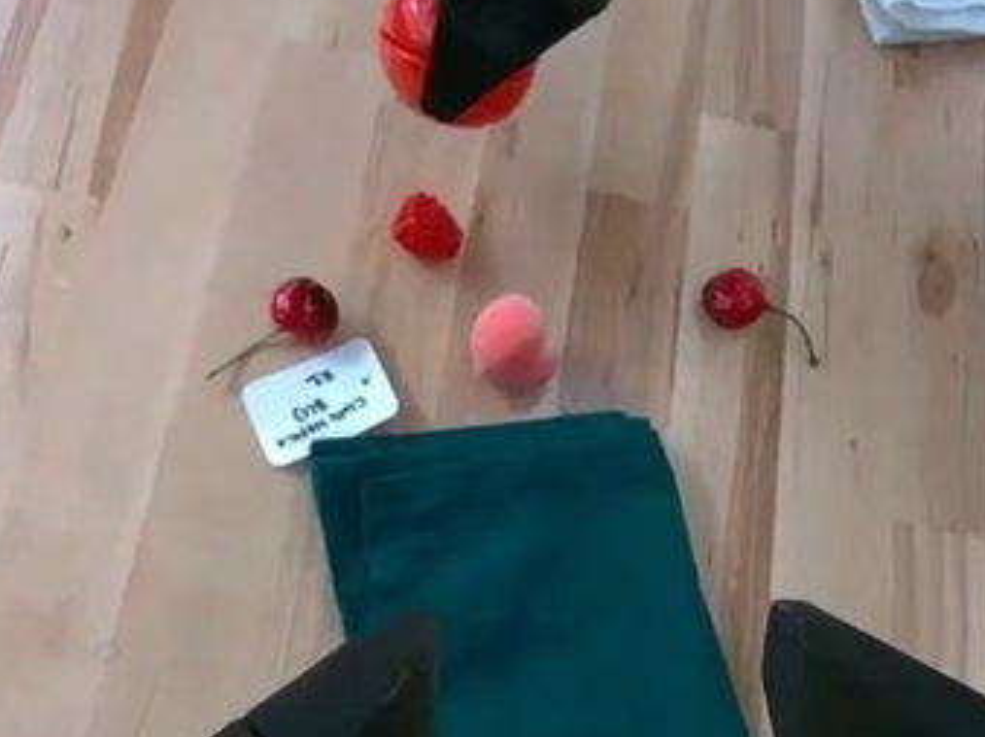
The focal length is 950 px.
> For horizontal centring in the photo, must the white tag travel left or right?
right
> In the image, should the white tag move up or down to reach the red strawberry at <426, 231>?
up
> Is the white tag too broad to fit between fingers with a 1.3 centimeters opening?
Yep.
